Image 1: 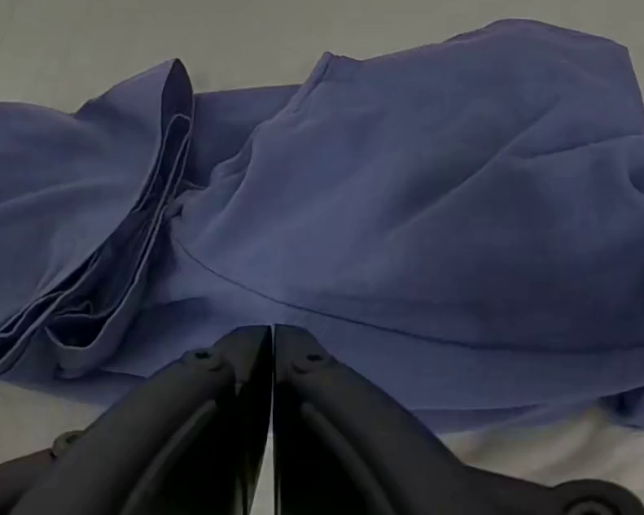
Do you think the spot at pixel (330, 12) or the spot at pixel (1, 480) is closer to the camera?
the spot at pixel (1, 480)
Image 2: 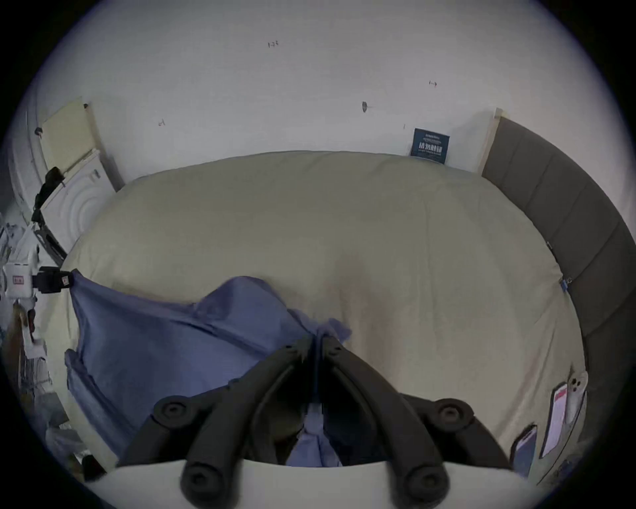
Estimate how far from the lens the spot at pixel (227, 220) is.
approx. 38.1 cm
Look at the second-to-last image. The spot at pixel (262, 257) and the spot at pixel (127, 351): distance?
approx. 8.0 cm
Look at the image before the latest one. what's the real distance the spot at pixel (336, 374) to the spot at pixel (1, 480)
approx. 6.2 cm
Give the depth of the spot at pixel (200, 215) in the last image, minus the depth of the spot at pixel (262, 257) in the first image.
22.0 cm
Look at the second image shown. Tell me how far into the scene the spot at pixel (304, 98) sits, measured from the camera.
approx. 55.5 cm
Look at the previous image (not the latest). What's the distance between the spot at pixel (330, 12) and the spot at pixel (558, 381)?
approx. 24.7 cm
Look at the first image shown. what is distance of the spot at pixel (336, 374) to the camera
approx. 8.9 cm
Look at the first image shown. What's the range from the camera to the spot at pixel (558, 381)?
approx. 13.8 cm
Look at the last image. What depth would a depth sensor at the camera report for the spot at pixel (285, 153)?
approx. 65.7 cm
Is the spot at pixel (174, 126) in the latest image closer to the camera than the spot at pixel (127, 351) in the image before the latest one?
no
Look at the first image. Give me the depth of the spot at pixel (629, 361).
approx. 13.1 cm
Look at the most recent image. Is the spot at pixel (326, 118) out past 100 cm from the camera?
no
